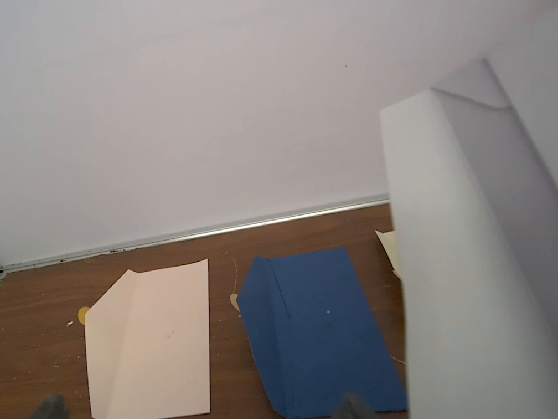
**Question:** Of the surface at <312, 182> and the surface at <267, 294>, which has the smaller depth?
**Answer:** Going with the surface at <267, 294>.

**Question:** Of the surface at <99, 315> and the surface at <354, 123>, which has the smaller depth?
**Answer:** Going with the surface at <99, 315>.

**Question:** Of the surface at <234, 288> and the surface at <393, 354>, which has the smaller depth?
**Answer:** Going with the surface at <393, 354>.

**Question:** Estimate how far from the lens the surface at <114, 375> is.
**Answer:** About 15.7 inches from the camera.

**Question:** Work out how far the surface at <393, 354> is from the surface at <99, 315>.
**Answer:** Looks like 14.0 inches.

**Question:** What's the 3D distance the surface at <267, 294> to the surface at <312, 182>?
**Answer:** Estimated: 8.3 inches.

